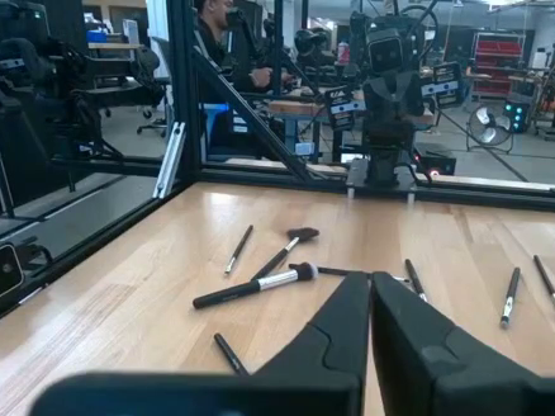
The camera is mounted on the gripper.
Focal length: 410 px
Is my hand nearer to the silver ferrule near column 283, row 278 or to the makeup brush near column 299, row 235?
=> silver ferrule
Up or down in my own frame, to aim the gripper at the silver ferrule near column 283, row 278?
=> down
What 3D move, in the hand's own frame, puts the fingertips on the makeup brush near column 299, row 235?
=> left by 5.0 cm, down by 15.1 cm and forward by 41.2 cm
